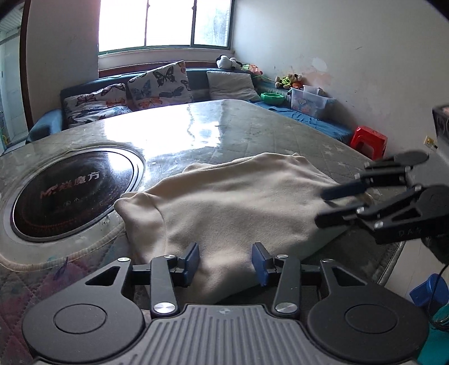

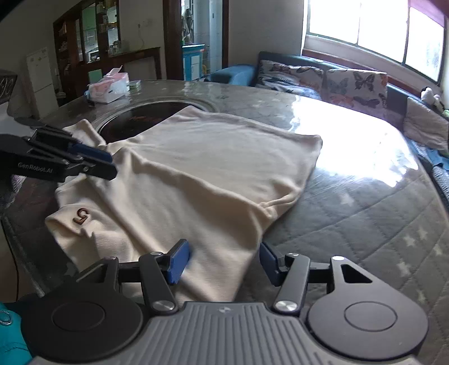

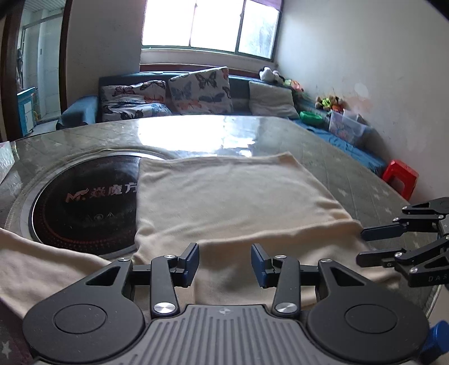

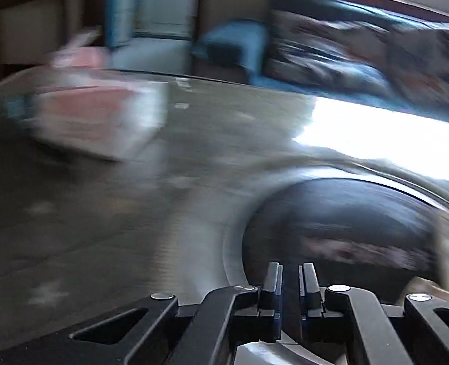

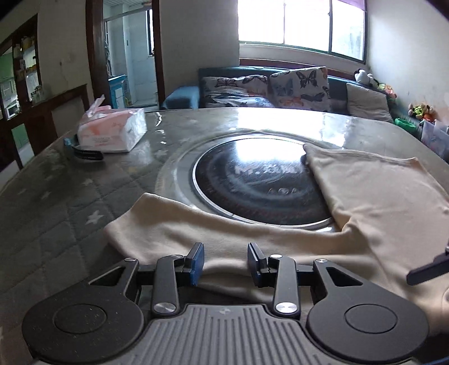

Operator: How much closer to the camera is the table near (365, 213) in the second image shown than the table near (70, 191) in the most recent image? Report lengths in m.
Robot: 0.04
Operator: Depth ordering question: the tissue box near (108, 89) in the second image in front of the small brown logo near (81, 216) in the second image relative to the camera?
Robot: No
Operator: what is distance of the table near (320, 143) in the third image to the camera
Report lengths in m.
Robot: 0.52
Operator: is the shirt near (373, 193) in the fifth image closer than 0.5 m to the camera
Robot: Yes
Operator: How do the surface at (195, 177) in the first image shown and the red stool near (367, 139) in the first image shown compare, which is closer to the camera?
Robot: surface at (195, 177) in the first image shown
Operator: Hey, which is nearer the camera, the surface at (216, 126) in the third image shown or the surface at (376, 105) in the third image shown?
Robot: surface at (216, 126) in the third image shown
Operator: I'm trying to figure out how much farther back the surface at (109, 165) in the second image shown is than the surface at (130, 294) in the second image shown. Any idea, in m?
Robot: 0.07
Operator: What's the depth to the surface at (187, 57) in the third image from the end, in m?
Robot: 2.32
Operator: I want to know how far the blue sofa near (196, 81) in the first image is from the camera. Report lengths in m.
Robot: 2.01
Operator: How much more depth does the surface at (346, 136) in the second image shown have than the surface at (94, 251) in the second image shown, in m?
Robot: 0.20
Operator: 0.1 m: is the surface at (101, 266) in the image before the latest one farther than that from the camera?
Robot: Yes
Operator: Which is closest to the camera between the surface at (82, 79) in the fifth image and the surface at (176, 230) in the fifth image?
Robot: surface at (176, 230) in the fifth image
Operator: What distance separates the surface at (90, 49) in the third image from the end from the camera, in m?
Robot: 1.49
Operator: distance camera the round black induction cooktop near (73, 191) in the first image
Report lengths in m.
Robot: 0.24
